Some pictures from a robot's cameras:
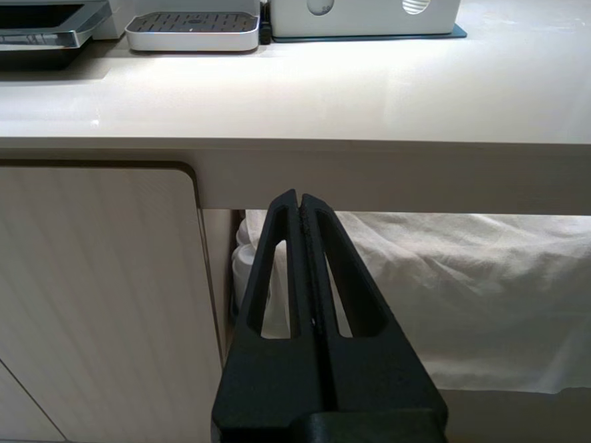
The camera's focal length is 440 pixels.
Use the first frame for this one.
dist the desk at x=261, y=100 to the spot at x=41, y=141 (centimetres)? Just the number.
24.6
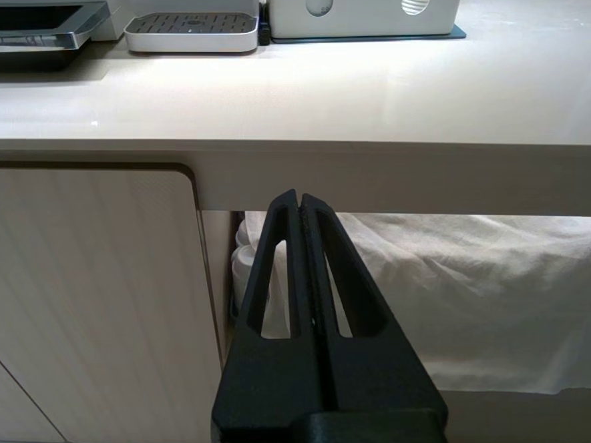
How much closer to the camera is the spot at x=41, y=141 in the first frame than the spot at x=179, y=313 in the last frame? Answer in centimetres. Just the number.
20.2
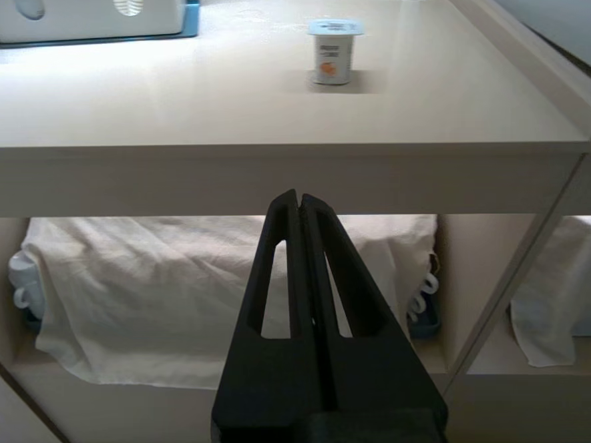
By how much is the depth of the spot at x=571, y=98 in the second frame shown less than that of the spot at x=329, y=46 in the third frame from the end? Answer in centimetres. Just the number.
10.3
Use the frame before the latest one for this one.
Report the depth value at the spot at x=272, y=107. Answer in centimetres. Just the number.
49.9
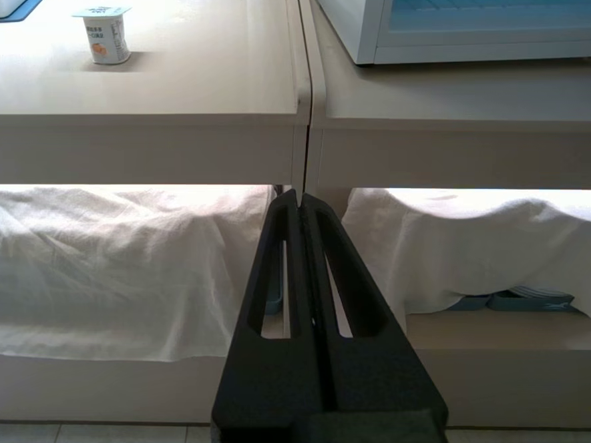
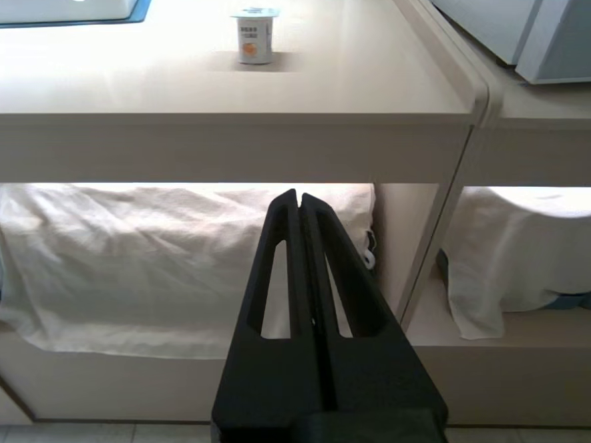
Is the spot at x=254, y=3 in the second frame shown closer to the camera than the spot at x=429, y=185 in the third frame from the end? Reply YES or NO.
NO.
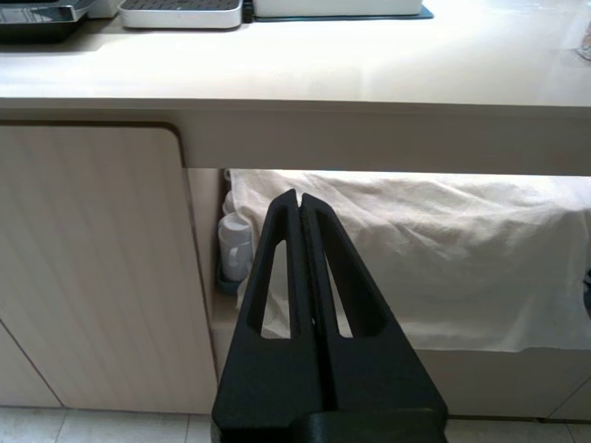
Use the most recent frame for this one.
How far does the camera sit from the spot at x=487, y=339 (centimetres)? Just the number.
87.2
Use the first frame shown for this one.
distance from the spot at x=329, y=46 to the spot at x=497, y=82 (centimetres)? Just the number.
23.3
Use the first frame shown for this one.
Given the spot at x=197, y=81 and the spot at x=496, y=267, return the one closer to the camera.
spot at x=197, y=81
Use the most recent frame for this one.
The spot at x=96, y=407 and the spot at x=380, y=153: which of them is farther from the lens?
spot at x=96, y=407
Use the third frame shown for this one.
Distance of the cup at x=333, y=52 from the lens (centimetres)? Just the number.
50.7
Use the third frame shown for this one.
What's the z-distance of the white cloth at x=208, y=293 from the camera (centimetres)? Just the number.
76.0
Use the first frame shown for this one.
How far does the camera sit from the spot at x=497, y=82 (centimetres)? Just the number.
56.5
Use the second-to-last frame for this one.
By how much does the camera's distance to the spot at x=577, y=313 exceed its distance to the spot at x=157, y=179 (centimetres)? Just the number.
37.6
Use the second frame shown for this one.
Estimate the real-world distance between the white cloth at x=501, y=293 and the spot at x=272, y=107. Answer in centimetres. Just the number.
54.5
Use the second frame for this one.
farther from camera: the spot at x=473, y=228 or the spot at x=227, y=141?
spot at x=473, y=228
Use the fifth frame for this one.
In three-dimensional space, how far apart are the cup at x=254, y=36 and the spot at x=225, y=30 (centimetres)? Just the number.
14.0
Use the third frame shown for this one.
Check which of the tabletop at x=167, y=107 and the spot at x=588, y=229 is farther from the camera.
spot at x=588, y=229
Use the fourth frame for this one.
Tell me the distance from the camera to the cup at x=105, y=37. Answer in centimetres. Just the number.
52.8
